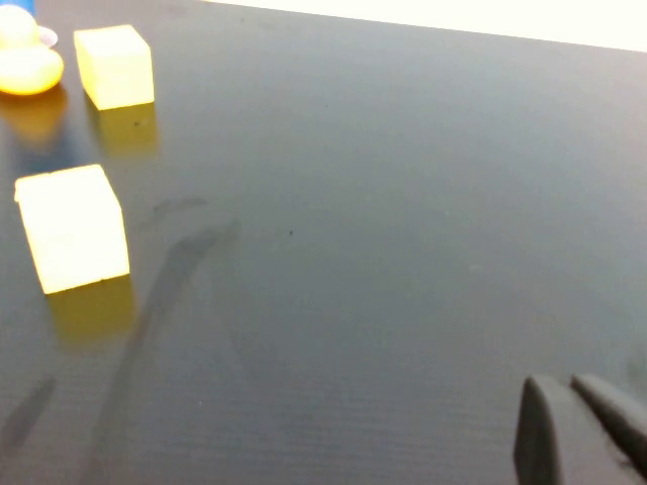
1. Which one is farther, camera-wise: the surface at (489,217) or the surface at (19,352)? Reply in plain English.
Seen from the camera, of the surface at (489,217) and the surface at (19,352) the further one is the surface at (489,217).
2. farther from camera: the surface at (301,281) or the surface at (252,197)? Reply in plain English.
Measured from the camera, the farther of the surface at (301,281) and the surface at (252,197) is the surface at (252,197).
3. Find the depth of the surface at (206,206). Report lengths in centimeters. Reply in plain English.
Seen from the camera, the surface at (206,206) lies at a depth of 32.4 cm.
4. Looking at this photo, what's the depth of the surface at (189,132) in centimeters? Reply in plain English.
The surface at (189,132) has a depth from the camera of 38.0 cm.
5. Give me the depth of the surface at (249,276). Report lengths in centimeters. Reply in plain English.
The depth at the surface at (249,276) is 28.6 cm.
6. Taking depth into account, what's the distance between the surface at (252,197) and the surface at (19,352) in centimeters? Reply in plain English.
distance from the surface at (252,197) to the surface at (19,352) is roughly 14.4 cm
